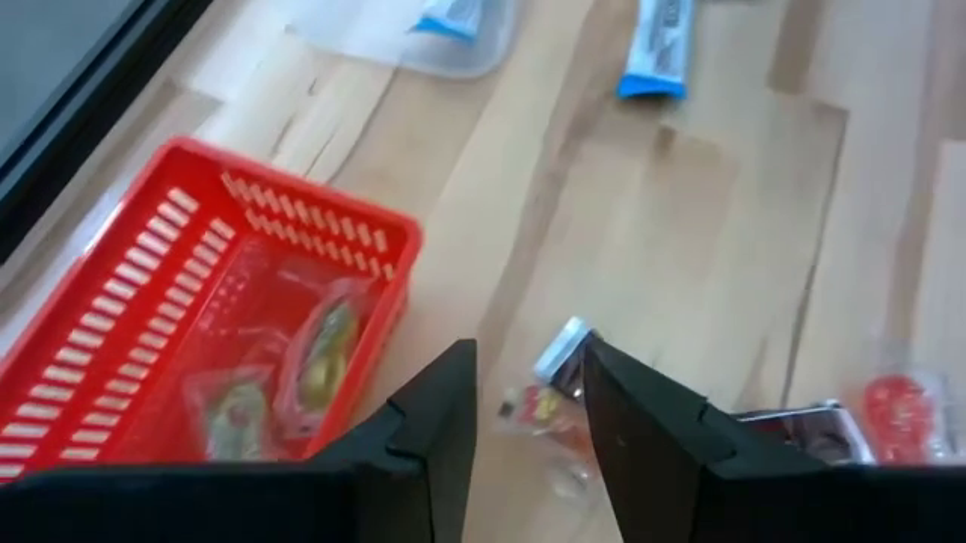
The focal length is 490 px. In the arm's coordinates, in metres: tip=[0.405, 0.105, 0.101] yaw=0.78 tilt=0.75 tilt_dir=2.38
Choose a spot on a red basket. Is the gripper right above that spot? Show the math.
Red basket: at (198, 326)
Spot straight below the gripper: (521, 418)
Gap right in the image ≈ -0.142 m
Gap up in the image ≈ 0.040 m
Image right, in the arm's axes = (cos(yaw), sin(yaw)) = (cos(0.78), sin(0.78)) = (0.711, 0.703)
Image up, in the arm's axes = (-sin(yaw), cos(yaw)) = (-0.703, 0.711)
Move = gap right · image right + gap up · image up = -0.142 · (0.711, 0.703) + 0.040 · (-0.703, 0.711) = (-0.129, -0.071) m
Target = tip + move = (0.405, 0.105) + (-0.129, -0.071) = (0.276, 0.034) m
Distance to move = √((-0.129)² + (-0.071)²) = 0.147 m
Lined up (within 0.02 m)? 0.147 ≥ 0.02, so no
